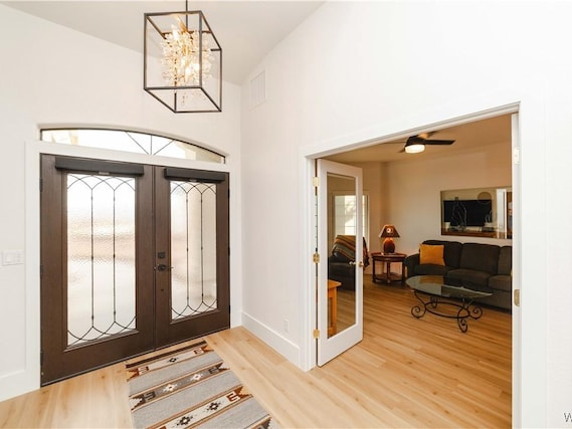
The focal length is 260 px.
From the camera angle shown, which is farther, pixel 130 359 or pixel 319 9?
pixel 130 359

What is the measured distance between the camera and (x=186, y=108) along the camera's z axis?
3.23 m

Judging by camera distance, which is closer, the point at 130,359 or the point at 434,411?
the point at 434,411

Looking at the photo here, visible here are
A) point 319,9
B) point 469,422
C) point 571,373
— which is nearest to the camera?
point 571,373

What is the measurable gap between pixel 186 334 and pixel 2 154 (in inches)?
100

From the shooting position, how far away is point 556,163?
1167mm

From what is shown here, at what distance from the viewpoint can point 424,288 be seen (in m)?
3.83

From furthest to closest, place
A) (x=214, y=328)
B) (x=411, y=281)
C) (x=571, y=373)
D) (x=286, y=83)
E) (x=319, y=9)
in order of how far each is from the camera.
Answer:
(x=411, y=281)
(x=214, y=328)
(x=286, y=83)
(x=319, y=9)
(x=571, y=373)

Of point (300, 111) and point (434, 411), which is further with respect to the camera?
point (300, 111)

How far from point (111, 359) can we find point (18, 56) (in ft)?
9.97

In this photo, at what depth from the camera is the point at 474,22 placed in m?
1.40

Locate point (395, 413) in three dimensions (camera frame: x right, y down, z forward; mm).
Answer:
(875, 1578, 1991)

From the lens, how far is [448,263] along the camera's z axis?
493cm

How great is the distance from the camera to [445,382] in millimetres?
2333

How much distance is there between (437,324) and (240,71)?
14.6 ft

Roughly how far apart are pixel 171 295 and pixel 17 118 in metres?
2.25

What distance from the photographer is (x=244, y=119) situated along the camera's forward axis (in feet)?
11.8

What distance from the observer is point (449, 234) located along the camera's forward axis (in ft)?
17.6

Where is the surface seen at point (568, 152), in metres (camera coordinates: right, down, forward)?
(1.32, -0.29, 1.13)

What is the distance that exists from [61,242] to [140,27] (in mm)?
2262

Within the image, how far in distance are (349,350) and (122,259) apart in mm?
2771

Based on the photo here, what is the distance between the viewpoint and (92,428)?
6.44 feet

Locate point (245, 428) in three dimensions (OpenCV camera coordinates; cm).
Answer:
(-29, 159, 192)
